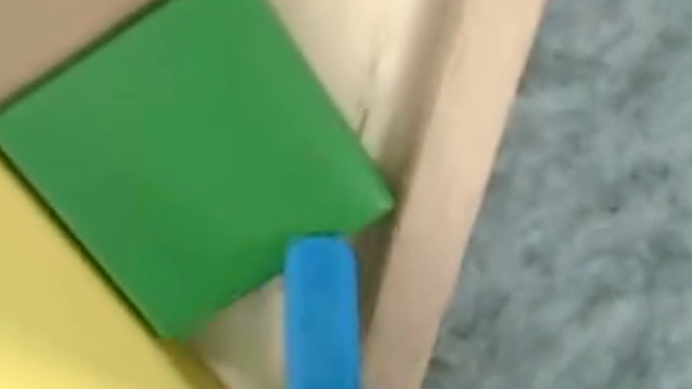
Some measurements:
- I'm curious, is the green square near (188, 145) narrower than 20 millimetres?
a) Yes
b) No
- b
- Identify the direction, left or right, in which the green square near (188, 145) must move to be horizontally centred in the picture.
a) left
b) right
- b
